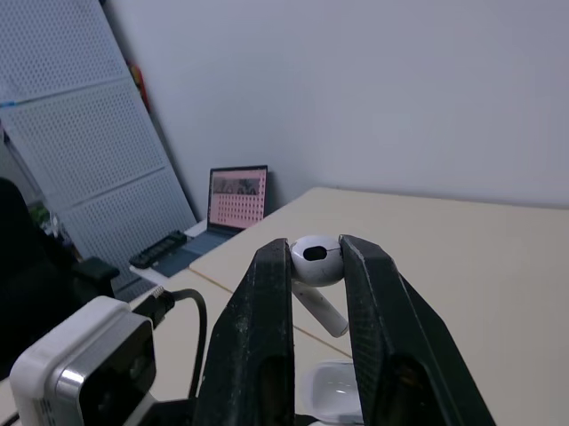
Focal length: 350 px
- distant one of the surface at [76, 229], the earbud at [316, 266]: surface at [76, 229]
- the surface at [348, 240] camera range (cm): 9.5
- Euclidean distance the earbud at [316, 266] to the surface at [110, 49] (cm): 140.0
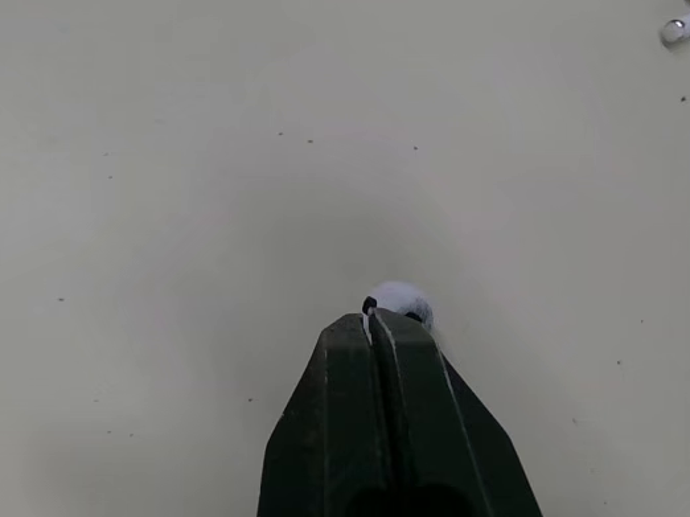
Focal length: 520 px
- distant one of the surface at [341, 247], the surface at [380, 411]: surface at [341, 247]
- the surface at [105, 430] camera range (cm): 9.4
- Euclidean distance the surface at [489, 442] to the surface at [105, 430] (cm): 7.0
